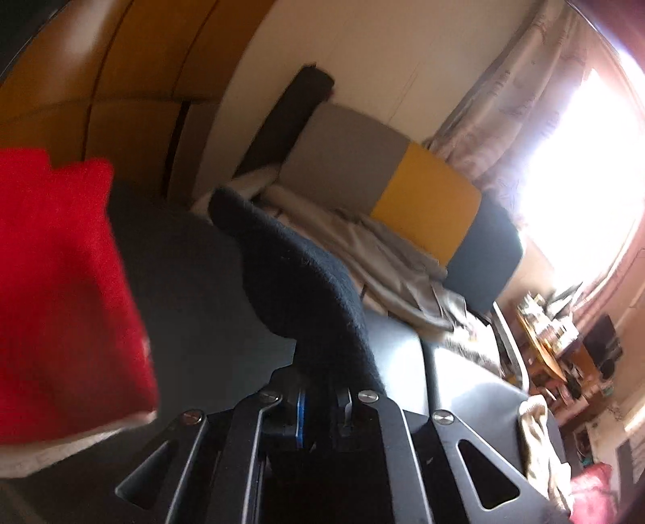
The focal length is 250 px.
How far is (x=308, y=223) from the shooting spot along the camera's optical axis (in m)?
0.762

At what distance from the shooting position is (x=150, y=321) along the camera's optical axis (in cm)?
25.0

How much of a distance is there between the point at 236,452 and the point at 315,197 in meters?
0.930

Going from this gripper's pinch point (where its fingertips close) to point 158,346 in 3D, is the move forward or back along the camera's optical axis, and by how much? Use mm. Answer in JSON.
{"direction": "forward", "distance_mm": 103}

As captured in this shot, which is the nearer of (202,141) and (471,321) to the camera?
(471,321)

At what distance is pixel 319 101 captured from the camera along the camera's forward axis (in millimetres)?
851

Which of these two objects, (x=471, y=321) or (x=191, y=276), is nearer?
(x=191, y=276)

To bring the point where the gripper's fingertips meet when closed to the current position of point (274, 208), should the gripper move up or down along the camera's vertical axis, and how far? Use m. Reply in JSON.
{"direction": "up", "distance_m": 0.274}

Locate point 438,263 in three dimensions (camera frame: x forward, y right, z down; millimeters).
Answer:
(847, 457, -64)

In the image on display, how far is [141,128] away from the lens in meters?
0.629

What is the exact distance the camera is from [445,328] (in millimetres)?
719

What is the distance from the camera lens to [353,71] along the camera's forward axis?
80.5cm

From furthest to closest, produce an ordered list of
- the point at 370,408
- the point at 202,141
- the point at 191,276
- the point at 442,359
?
1. the point at 202,141
2. the point at 442,359
3. the point at 191,276
4. the point at 370,408

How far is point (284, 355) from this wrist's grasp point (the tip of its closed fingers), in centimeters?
19.4

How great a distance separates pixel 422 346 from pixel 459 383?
0.120m

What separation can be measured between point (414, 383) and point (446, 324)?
17.12 inches

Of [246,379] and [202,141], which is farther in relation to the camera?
[202,141]

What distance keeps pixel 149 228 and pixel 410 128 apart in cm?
108.9

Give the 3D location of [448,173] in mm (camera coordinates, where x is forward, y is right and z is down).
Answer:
(822, 527, -425)

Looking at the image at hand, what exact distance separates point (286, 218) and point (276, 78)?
77.9 centimetres

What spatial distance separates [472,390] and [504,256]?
30.76 inches

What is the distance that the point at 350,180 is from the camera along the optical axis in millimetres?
869

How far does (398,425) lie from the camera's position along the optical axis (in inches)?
2.46

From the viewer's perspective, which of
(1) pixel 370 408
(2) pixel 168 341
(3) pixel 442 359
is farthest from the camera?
(3) pixel 442 359

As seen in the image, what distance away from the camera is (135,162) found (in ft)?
2.312

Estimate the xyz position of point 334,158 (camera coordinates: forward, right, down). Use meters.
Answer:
(0.856, 0.072, -0.461)

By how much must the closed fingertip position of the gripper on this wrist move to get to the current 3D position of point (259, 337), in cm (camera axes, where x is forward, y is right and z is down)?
(18.3, -7.2, 3.9)
